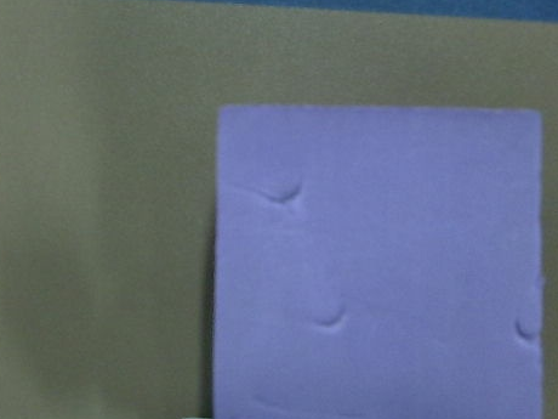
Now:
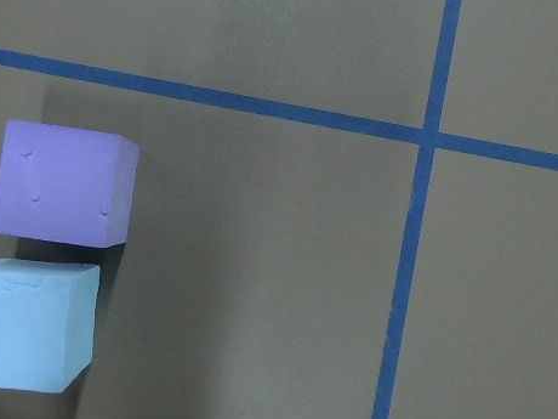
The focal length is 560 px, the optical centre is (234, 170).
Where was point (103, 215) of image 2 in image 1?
[526, 339]
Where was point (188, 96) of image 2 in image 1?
[521, 10]
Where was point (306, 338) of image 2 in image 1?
out of view
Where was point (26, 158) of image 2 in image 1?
[287, 207]
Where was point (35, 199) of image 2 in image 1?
[332, 320]
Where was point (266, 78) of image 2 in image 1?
out of view
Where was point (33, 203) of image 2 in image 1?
[327, 331]
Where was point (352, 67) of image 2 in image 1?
out of view
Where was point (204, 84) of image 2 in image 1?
out of view
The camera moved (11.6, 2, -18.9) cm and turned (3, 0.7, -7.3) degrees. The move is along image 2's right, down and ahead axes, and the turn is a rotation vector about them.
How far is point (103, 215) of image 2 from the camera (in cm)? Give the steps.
Match in image 1: (526, 339)
Lens distortion: small
Without the rotation = (526, 339) rotated by (-3, -0.7, 7.3) degrees = (497, 406)
Shift in x = 497 − 103 = 394 px
Pixels from centre = 497 − 234 = 263 px
Depth = (focal length × move right − pixels from centre × move ahead) / shift = (560 × 11.6 − 263 × (-18.9)) / 394 = (6496 − (-4970.7)) / 394 = 11466.7 / 394 = 29.1 cm
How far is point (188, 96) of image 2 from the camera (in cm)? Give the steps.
Match in image 1: (521, 10)
Lens distortion: small
Without the rotation = (521, 10) rotated by (-3, -0.7, 7.3) degrees = (525, 79)
Shift in x = 525 − 188 = 337 px
Pixels from centre = 525 − 234 = 291 px
Depth = (focal length × move right − pixels from centre × move ahead) / shift = (560 × 11.6 − 291 × (-18.9)) / 337 = (6496 − (-5499.9)) / 337 = 11995.9 / 337 = 35.6 cm
